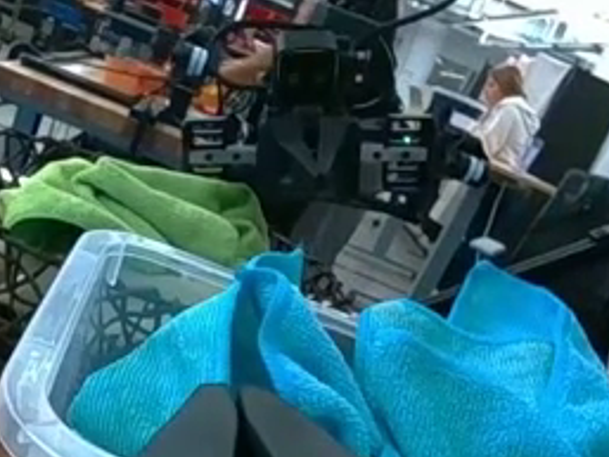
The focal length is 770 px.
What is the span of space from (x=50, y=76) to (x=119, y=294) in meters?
1.655

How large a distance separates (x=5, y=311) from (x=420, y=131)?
0.323m

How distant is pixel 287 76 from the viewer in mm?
567

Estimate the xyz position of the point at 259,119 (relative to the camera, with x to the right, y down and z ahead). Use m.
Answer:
(-0.035, -0.079, 0.575)

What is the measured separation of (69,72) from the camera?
6.292 feet

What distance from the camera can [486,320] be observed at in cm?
36.3

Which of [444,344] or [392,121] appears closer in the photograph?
[444,344]

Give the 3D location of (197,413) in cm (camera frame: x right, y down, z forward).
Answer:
(-1.3, 2.2, 9.0)

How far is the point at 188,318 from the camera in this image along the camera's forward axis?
10.63 inches

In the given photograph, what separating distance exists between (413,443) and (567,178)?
3403 mm

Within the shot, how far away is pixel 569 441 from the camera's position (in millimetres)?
275

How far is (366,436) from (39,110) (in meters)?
1.645

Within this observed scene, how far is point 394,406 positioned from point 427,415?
0.038ft

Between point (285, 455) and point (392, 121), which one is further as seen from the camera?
point (392, 121)

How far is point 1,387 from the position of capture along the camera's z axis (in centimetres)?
17.1

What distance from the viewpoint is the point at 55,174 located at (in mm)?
465

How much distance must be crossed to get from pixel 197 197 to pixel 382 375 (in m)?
0.277

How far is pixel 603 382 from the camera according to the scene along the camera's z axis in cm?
31.6

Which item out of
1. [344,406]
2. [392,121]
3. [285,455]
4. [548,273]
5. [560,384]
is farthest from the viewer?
[548,273]

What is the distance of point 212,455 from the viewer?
0.258 ft

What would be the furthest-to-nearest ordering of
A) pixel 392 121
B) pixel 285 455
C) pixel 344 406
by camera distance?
pixel 392 121 > pixel 344 406 > pixel 285 455

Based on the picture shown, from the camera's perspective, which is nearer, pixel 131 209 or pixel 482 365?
pixel 482 365

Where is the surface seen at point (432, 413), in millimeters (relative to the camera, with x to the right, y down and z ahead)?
(43, 65, 274)
